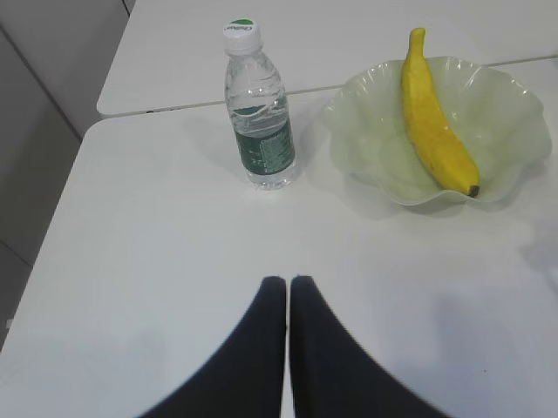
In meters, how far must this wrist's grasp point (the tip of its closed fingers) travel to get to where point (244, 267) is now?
0.293

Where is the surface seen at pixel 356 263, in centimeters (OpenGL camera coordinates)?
(7.0, -6.4, -39.6)

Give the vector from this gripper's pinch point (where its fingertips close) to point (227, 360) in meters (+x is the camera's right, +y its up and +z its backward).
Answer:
(-0.012, 0.002, 0.043)

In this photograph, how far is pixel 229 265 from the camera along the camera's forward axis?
0.414 m

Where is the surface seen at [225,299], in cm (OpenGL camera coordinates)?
(-4.9, -9.5, -39.0)

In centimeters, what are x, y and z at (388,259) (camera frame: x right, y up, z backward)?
(9.9, -6.0, -39.3)

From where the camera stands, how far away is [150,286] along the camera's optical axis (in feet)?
1.349

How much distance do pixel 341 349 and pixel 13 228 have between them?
1329 mm

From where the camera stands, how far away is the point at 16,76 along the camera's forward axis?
45.83 inches

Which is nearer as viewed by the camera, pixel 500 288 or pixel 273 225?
pixel 500 288

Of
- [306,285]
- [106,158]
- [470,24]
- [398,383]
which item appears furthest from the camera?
[470,24]

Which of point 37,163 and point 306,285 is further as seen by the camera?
point 37,163

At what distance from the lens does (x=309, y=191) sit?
46.0 cm

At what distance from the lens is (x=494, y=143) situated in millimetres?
450

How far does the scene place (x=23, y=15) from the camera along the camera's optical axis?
43.03 inches

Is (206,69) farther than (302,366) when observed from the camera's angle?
Yes

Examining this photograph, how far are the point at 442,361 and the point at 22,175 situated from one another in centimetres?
122.2

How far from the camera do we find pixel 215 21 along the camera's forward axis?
0.740 metres

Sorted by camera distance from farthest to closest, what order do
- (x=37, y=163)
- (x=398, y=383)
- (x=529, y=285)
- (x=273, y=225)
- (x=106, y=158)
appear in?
(x=37, y=163)
(x=106, y=158)
(x=273, y=225)
(x=529, y=285)
(x=398, y=383)

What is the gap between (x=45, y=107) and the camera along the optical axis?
1.271 m

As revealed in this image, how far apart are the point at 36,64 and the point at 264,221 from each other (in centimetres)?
108.6

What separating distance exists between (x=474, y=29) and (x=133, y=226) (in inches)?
21.11

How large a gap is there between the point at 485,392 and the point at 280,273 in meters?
0.185

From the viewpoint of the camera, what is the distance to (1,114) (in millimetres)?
1124

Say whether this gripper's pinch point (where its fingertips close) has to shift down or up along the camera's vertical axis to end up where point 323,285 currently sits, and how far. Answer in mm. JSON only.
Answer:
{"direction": "down", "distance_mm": 50}

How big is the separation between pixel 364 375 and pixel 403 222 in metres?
0.361

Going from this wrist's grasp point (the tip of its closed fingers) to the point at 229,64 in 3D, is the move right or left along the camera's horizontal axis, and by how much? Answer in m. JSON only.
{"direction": "left", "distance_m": 0.046}
